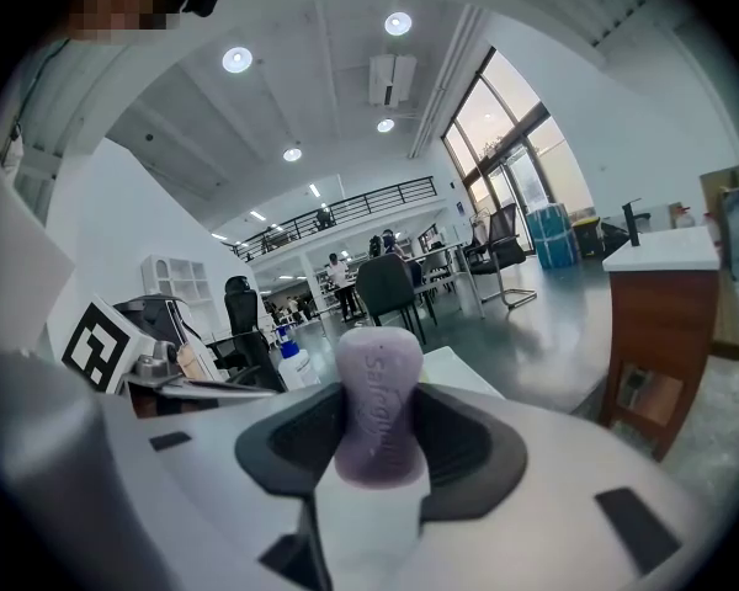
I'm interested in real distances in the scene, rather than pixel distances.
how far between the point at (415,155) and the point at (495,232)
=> Around 17 ft.
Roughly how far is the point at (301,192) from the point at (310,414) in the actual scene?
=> Around 21 ft.
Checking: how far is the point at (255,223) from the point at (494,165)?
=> Around 23 ft.
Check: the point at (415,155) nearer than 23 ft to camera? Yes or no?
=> Yes.
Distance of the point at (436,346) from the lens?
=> Around 4 ft.
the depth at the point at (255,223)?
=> Around 18 ft.
